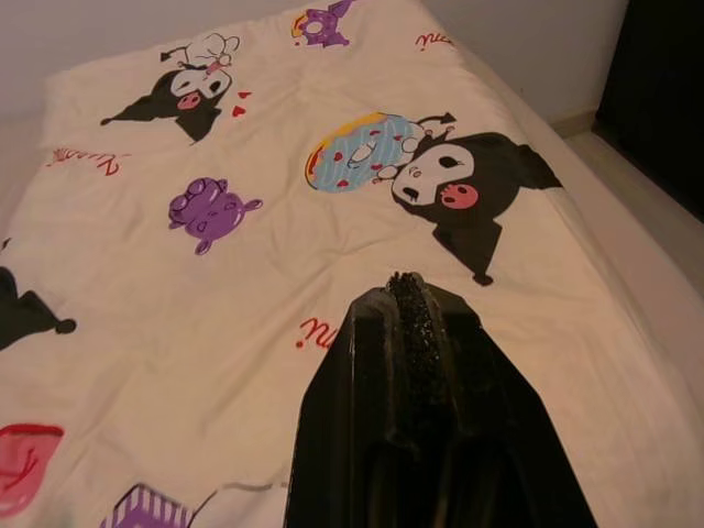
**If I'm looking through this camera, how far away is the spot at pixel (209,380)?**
It's about 394 millimetres away.

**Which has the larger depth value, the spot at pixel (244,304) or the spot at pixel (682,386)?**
The spot at pixel (244,304) is the more distant one.

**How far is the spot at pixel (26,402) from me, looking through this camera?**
Roughly 406 millimetres.

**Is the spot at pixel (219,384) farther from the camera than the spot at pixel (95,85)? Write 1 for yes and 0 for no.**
0

